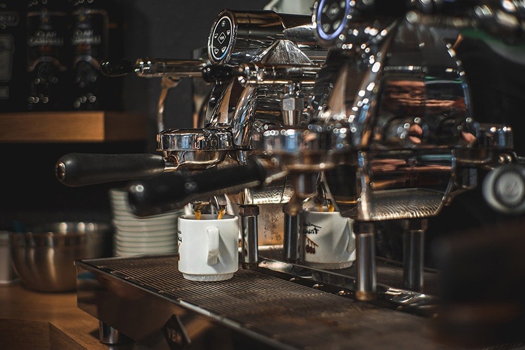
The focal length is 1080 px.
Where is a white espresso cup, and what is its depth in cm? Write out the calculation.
Location: (208, 247)
Endpoints: (207, 214), (209, 280)
Size in pixels = √((209 - 207)² + (280 - 214)²) = 66 px
True size ≈ 6.4 cm
Depth = focal length · true size / size in pixels = 1080 · 6.4 / 66 = 104.7 cm
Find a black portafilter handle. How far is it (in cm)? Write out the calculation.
Location: (191, 186)
Endpoints: (129, 201), (266, 171)
Size in pixels = √((266 - 129)² + (201 - 171)²) = 140 px
True size ≈ 11.1 cm
Depth = focal length · true size / size in pixels = 1080 · 11.1 / 140 = 85.6 cm
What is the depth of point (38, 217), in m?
1.827
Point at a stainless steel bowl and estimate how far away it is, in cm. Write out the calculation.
Location: (57, 252)
Endpoints: (14, 268), (111, 233)
Size in pixels = √((111 - 14)² + (268 - 233)²) = 103 px
True size ≈ 14.2 cm
Depth = focal length · true size / size in pixels = 1080 · 14.2 / 103 = 148.9 cm
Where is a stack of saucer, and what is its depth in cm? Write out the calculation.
Location: (142, 229)
Endpoints: (113, 214), (176, 246)
Size in pixels = √((176 - 113)² + (246 - 214)²) = 71 px
True size ≈ 10.1 cm
Depth = focal length · true size / size in pixels = 1080 · 10.1 / 71 = 153.6 cm
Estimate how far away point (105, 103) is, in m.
1.642
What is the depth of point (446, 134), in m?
0.887
